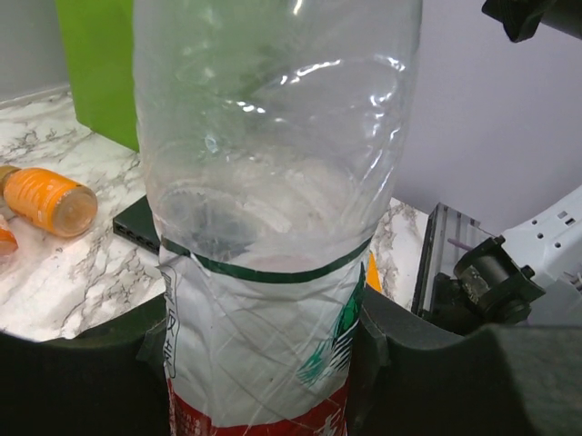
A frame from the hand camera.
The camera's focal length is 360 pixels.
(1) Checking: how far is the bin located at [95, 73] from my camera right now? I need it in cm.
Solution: 51.9 centimeters
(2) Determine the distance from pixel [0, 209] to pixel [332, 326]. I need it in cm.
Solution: 50.0 centimeters
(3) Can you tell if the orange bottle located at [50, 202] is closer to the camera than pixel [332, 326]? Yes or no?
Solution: No
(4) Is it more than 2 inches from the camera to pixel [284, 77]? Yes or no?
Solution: Yes
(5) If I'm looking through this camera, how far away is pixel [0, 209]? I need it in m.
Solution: 0.421 meters
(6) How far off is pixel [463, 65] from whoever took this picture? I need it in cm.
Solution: 58.1 centimeters
